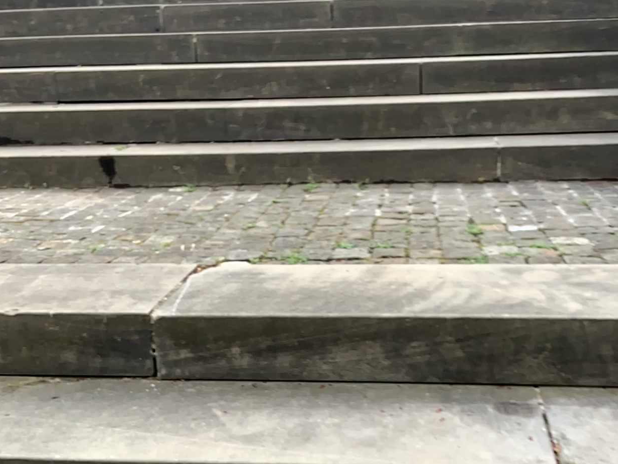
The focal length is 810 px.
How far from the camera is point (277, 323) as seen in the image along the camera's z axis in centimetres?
163

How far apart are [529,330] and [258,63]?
105 inches

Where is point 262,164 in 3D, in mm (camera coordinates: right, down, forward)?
(-184, -265, 3225)

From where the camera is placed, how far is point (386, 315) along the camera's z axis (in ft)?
5.24

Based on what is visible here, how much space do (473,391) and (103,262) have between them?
3.34 feet

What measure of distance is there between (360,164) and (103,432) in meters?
1.85

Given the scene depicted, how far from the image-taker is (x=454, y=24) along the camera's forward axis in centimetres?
396

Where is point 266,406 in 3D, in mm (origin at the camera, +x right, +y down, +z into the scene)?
(-82, 336, 1565)

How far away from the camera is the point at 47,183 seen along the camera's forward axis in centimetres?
314

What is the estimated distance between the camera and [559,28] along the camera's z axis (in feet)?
12.4

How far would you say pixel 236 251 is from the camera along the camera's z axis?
7.15 feet

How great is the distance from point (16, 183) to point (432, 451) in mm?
2302

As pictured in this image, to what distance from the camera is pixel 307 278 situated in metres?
1.88

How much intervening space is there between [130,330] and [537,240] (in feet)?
3.52

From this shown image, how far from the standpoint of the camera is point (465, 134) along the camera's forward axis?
3168mm

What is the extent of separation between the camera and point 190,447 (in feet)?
4.61

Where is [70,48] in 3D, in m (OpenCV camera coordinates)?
(-1.21, -0.93, 4.18)
